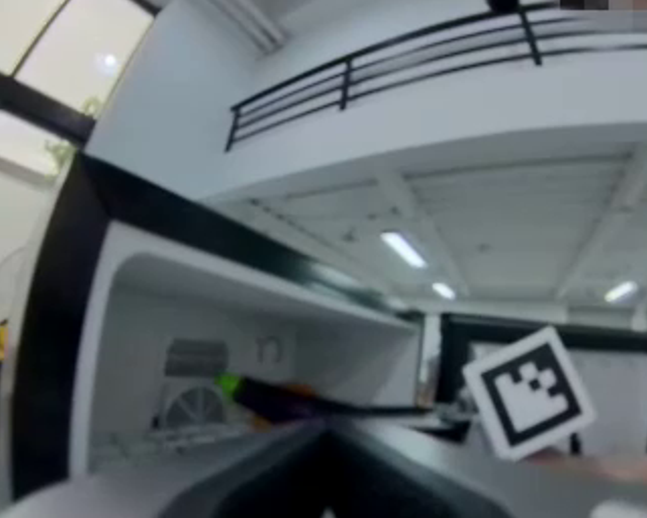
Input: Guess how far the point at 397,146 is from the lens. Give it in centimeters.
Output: It's roughly 187 centimetres from the lens.
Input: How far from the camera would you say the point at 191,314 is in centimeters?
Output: Roughly 34 centimetres from the viewpoint.
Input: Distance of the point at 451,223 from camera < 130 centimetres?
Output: No.
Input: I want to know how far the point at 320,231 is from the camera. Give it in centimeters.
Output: 418 centimetres or so.
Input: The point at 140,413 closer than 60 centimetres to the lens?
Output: Yes.
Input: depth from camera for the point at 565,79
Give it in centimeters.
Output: Roughly 138 centimetres from the viewpoint.
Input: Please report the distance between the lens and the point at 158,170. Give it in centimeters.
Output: Roughly 272 centimetres.
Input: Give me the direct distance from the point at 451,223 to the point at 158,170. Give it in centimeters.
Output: About 314 centimetres, straight-line.
